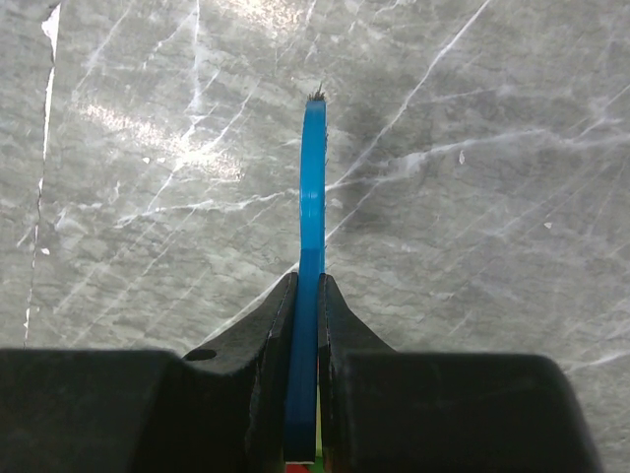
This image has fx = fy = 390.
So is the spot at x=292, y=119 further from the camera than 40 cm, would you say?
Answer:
Nope.
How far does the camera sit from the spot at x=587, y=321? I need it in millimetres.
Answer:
That's 285 mm.
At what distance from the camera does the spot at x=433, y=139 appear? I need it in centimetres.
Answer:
Roughly 24 cm.
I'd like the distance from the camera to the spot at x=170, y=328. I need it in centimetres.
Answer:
It's about 32 cm away.
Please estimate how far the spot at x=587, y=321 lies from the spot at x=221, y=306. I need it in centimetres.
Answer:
Straight line: 28 cm.
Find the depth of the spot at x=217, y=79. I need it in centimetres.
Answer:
The depth is 23 cm.
